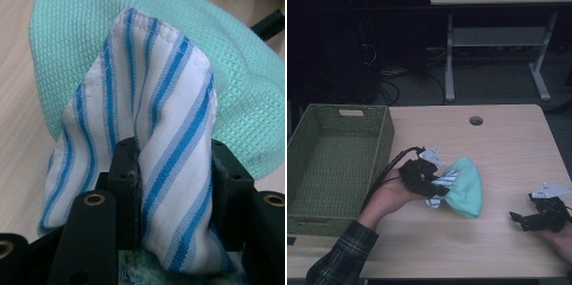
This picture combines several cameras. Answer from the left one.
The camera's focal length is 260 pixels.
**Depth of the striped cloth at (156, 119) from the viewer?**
8.5 cm

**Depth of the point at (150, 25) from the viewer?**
8.6 cm

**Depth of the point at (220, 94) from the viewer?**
10.1 cm

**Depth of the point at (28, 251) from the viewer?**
6.1 cm

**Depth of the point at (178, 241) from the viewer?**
7.6 cm

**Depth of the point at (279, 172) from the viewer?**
21.5 cm

